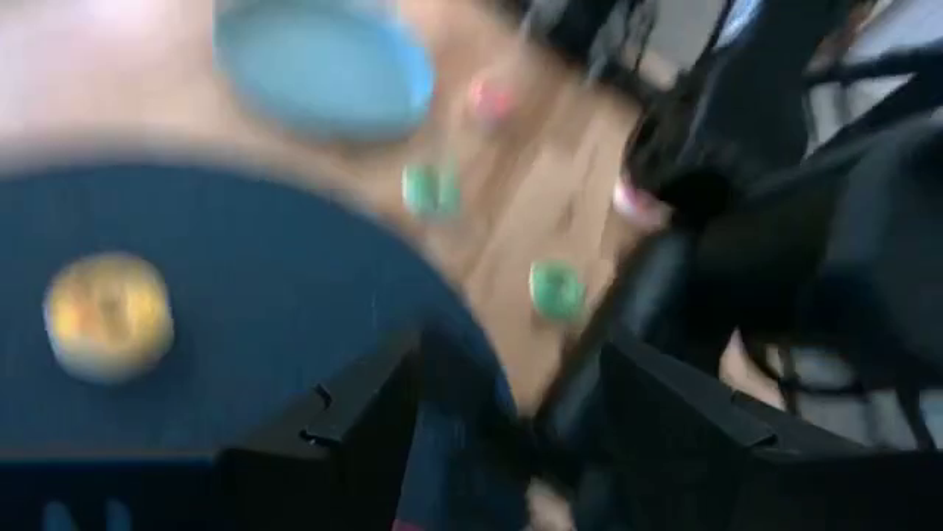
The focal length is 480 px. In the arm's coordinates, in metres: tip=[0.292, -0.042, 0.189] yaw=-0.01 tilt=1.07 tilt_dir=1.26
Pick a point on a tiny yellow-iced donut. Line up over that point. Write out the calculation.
Tiny yellow-iced donut: pixel (106, 309)
Where the gripper would land: (317, 505)
Gap right in the picture ≈ -0.127 m
Gap up in the picture ≈ 0.081 m
Picture right, in the arm's axes = (cos(yaw), sin(yaw)) = (cos(-0.01), sin(-0.01)) = (1.000, -0.010)
Picture up, in the arm's axes = (-sin(yaw), cos(yaw)) = (0.010, 1.000)
Move = gap right × picture right + gap up × picture up = -0.127 × (1.000, -0.010) + 0.081 × (0.010, 1.000) = (-0.126, 0.082) m
New position = tip + move = (0.292, -0.042) + (-0.126, 0.082) = (0.166, 0.040) m
Length of the move = √((-0.126)² + 0.082²) = 0.150 m
Lined up already (within 0.02 m)? 0.150 ≥ 0.02, so no
